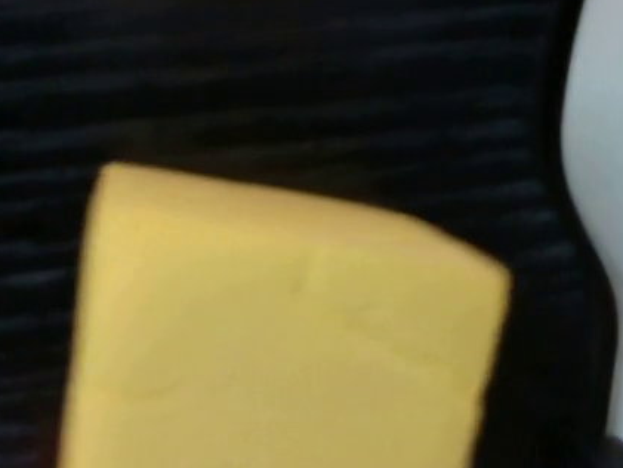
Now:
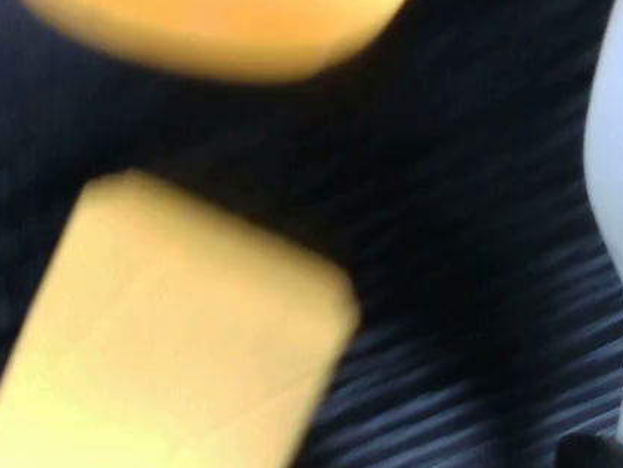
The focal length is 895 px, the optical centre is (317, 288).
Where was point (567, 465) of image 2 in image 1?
on the gripper
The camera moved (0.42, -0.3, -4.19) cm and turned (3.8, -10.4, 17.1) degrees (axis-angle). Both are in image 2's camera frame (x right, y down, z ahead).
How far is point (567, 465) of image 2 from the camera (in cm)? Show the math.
Match in image 1: it moves with the camera, so can't triangulate
Depth by eye ≈ 10.7 cm
